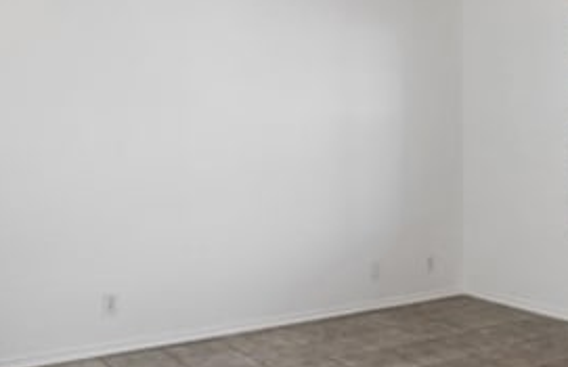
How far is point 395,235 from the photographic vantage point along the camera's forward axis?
527cm

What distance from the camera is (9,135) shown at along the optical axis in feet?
12.8

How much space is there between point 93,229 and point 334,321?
175 cm

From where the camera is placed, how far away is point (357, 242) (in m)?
5.09

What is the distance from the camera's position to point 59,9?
157 inches

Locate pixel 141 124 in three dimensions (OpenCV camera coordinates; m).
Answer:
(-0.84, -0.36, 4.25)

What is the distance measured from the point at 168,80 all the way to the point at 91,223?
96 cm

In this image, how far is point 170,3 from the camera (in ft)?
14.1

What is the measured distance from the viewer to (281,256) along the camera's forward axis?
15.7ft

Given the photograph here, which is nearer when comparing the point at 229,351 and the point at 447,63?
the point at 229,351

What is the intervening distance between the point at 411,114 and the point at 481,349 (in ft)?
6.32

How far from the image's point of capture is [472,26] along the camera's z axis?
5414 millimetres

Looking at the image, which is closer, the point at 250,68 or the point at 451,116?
the point at 250,68

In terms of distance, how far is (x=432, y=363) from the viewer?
3.91m

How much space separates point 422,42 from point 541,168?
4.34 ft

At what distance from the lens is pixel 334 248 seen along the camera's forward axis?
4996mm

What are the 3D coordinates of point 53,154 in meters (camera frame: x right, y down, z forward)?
(-1.28, -0.17, 4.01)

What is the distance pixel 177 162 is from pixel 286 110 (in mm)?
856

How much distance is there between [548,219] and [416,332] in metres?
1.27

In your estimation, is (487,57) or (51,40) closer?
(51,40)

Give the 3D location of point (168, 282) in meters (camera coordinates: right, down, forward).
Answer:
(-0.69, 0.60, 4.38)
